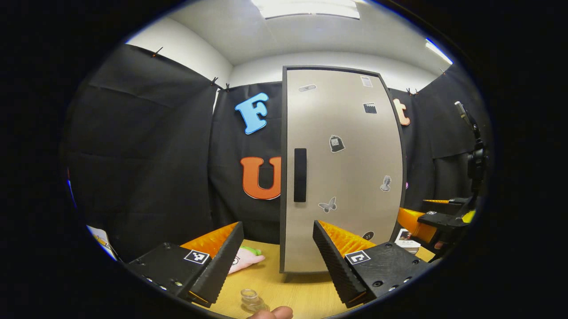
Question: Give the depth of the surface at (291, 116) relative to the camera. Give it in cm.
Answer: Around 37.7 cm.

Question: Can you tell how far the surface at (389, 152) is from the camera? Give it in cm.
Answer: Its depth is about 32.8 cm.

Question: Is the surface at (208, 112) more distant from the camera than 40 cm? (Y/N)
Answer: Y

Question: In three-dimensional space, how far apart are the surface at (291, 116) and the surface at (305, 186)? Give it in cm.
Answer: It's about 21.8 cm.

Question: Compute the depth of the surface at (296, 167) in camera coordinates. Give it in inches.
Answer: 13.7 in, roughly.

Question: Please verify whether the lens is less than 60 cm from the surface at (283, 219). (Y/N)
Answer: Y

